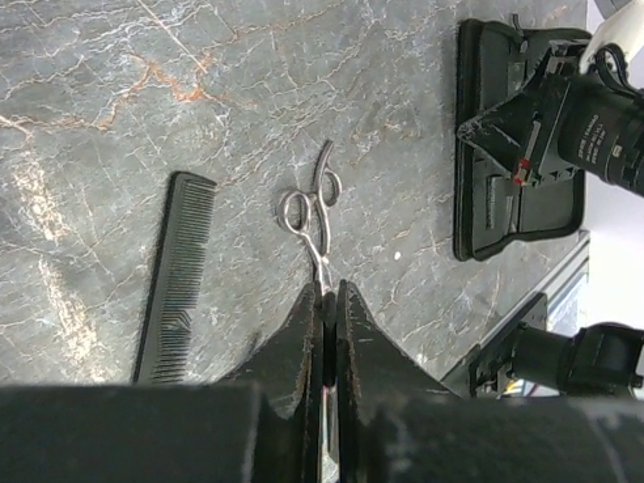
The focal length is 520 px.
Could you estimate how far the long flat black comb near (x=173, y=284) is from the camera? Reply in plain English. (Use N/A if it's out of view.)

Around 26.1 cm.

